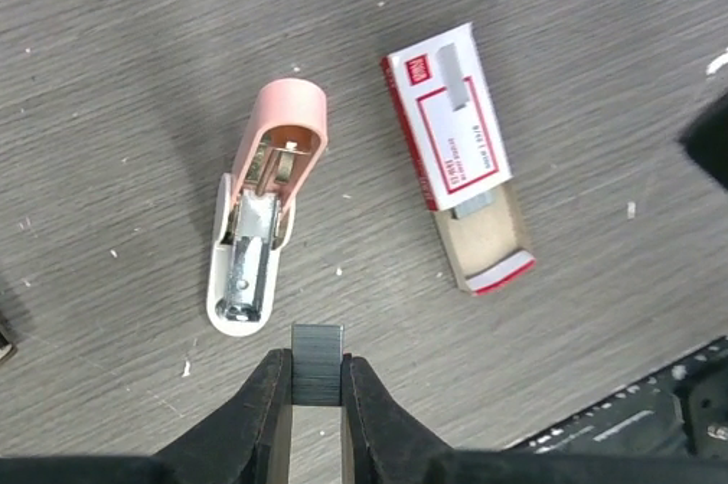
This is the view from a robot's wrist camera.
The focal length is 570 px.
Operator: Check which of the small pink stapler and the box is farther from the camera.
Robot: The box
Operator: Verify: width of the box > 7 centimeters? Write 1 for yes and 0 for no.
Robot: 0
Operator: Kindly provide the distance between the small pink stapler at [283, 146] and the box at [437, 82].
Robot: About 9.5 centimeters
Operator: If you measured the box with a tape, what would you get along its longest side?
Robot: About 11.3 centimeters
